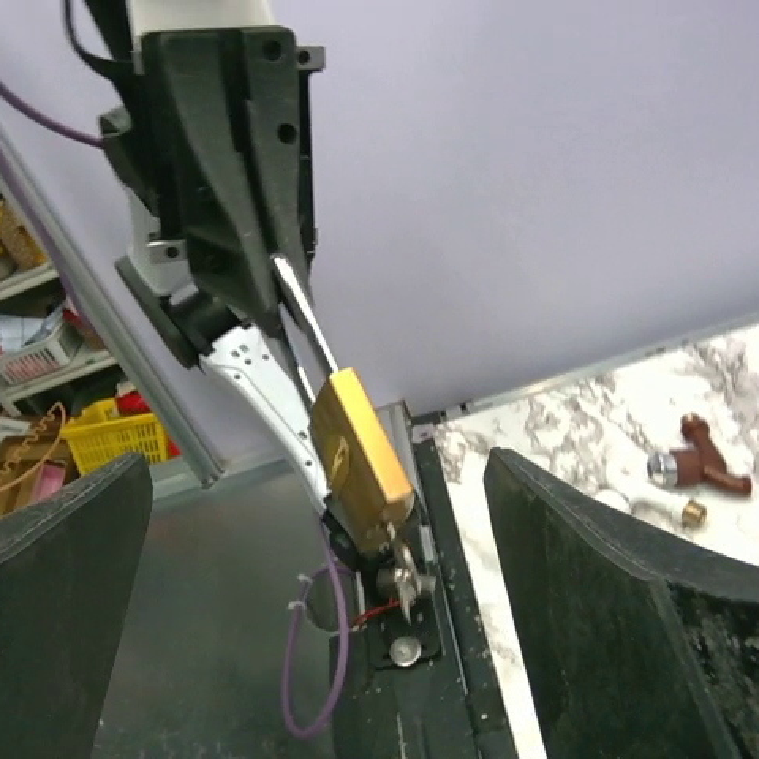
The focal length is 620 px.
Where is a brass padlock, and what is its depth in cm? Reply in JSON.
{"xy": [367, 481], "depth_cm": 18.6}
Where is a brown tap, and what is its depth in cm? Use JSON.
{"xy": [688, 467], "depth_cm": 60.6}
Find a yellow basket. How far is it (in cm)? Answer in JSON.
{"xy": [97, 435], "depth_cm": 191.3}
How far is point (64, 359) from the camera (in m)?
2.332
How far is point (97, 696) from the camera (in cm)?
11.7
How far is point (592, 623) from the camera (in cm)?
8.8
